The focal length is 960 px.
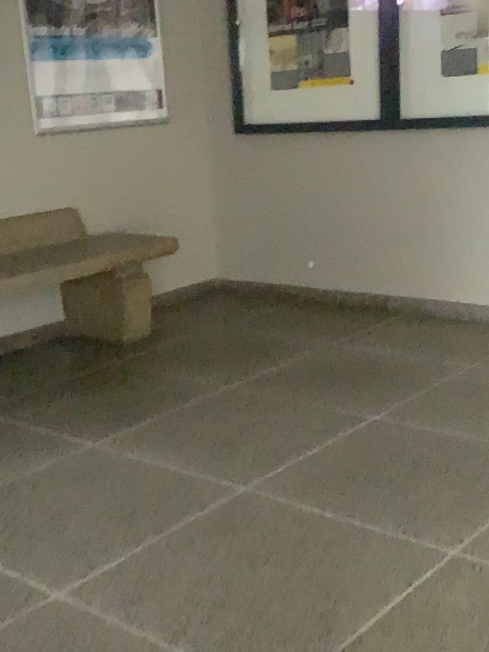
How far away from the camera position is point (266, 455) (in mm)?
3075

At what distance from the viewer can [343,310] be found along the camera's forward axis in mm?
4775

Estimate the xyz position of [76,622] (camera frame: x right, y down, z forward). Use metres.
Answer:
(-0.38, 0.67, 2.16)

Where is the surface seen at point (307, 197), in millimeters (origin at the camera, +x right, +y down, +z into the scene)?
(321, -656, 4933)

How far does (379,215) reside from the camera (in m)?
4.69

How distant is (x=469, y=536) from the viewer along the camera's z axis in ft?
7.91

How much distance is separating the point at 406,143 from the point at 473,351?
109cm

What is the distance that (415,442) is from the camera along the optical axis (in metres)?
3.09

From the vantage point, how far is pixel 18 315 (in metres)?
4.42

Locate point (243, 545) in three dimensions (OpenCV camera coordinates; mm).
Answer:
(-2, 570, 2485)

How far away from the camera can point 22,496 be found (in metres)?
2.89

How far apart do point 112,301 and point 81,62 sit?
1.21 m

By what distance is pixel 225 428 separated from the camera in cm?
333

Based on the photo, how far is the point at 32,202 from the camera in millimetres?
4554
